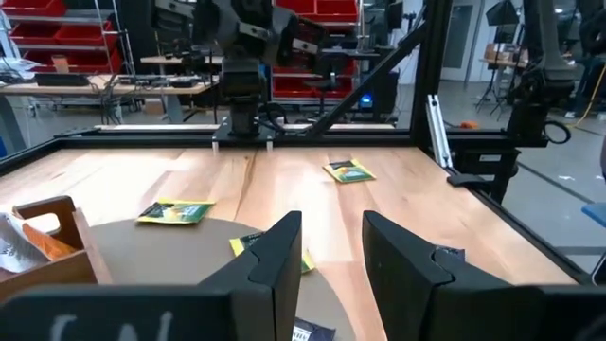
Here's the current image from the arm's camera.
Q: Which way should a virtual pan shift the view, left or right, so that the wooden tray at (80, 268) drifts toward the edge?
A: right
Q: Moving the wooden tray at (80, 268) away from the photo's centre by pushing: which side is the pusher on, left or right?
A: right
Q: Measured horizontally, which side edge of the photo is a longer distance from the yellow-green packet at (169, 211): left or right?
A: right
